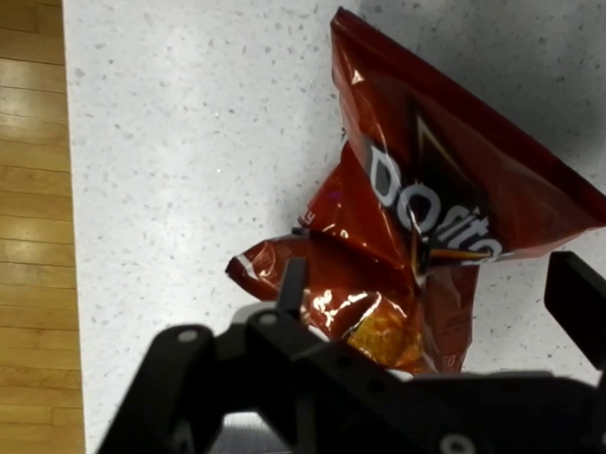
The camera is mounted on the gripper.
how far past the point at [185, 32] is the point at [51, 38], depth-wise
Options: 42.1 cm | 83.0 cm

83.0 cm

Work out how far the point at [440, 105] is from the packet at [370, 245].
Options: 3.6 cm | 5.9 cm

5.9 cm

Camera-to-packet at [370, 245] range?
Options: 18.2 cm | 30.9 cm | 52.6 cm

18.2 cm

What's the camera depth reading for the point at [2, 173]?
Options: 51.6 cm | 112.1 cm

112.1 cm

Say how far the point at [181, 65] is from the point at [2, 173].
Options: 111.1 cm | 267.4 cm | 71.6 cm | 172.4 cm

111.1 cm

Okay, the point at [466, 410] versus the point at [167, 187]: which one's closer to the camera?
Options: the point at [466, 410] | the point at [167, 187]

the point at [466, 410]

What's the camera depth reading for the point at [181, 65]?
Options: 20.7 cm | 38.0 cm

20.7 cm

